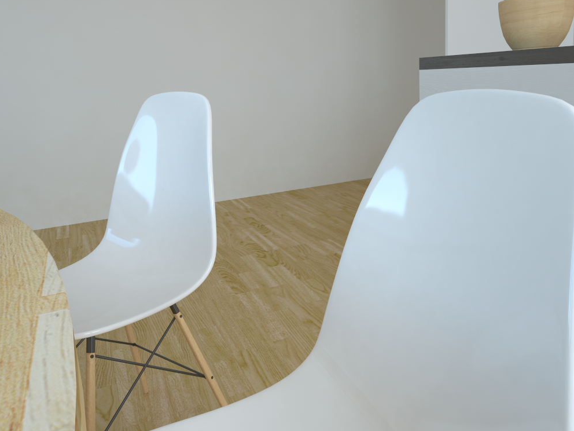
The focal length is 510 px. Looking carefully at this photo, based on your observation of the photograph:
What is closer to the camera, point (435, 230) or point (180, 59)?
point (435, 230)

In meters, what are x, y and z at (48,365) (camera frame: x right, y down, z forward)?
(-0.18, 0.11, 0.40)

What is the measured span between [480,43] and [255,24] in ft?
5.35

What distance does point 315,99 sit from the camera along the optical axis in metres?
4.01

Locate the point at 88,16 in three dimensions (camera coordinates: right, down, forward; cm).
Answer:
(-130, -130, 326)

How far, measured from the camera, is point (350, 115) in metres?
4.16

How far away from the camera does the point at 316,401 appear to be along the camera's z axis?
74 centimetres

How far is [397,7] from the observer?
4.09 metres

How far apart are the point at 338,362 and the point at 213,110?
3183 mm

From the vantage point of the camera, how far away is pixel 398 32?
13.6ft

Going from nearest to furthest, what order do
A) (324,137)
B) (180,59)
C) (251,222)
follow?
(251,222) < (180,59) < (324,137)

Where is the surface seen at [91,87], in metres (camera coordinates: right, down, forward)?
(-1.31, -0.86, 3.37)

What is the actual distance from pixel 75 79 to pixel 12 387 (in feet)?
11.0

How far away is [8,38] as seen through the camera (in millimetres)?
3125

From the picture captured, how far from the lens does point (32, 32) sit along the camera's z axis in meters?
3.16

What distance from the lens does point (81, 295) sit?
1.22 meters

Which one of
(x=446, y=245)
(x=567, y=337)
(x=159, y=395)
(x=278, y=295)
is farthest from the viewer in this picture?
(x=278, y=295)

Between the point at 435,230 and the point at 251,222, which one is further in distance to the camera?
the point at 251,222

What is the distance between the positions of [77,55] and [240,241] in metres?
1.66

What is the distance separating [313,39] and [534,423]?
3761 mm

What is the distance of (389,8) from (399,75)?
539 millimetres

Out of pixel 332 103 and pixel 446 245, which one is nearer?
pixel 446 245

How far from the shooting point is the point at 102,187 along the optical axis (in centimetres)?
355
